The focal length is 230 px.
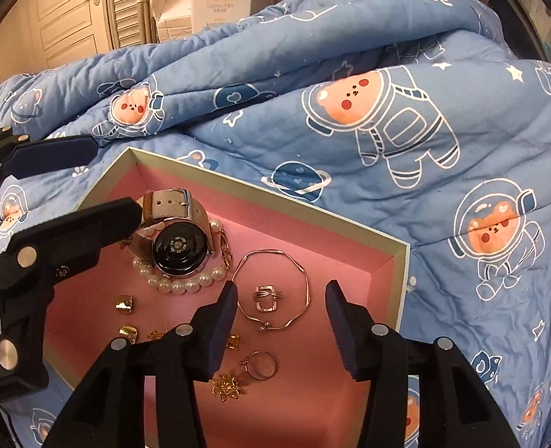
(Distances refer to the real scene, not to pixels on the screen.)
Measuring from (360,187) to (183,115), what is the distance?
0.165 meters

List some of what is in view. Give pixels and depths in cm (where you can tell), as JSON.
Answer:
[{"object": "watch", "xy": [181, 246], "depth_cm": 14.0}, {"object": "pearl bracelet", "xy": [179, 285]}, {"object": "thin bangle", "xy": [304, 279]}, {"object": "silver ring", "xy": [267, 298]}, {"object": "pink-lined box", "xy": [400, 283], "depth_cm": 10.7}, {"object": "panelled door", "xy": [67, 24]}]

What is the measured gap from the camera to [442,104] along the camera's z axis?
3.81 inches

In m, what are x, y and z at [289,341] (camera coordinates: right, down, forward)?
(0.009, 0.073, 0.129)

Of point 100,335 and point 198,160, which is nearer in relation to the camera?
point 100,335

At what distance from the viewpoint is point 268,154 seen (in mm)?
187

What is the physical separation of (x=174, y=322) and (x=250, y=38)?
0.704 feet

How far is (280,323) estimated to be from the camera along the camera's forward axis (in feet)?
0.441

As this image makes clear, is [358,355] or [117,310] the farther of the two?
[117,310]

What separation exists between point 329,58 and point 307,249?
0.159 metres

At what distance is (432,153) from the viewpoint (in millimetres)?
120

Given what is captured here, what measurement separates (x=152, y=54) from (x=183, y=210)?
0.649 ft

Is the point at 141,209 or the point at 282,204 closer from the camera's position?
the point at 141,209

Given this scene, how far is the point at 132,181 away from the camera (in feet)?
0.502

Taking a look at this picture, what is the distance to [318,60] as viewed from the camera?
0.492ft

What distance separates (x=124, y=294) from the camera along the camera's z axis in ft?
0.428

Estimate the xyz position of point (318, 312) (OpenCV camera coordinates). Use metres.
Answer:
(0.028, 0.057, 0.140)

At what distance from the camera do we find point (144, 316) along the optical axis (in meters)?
0.126
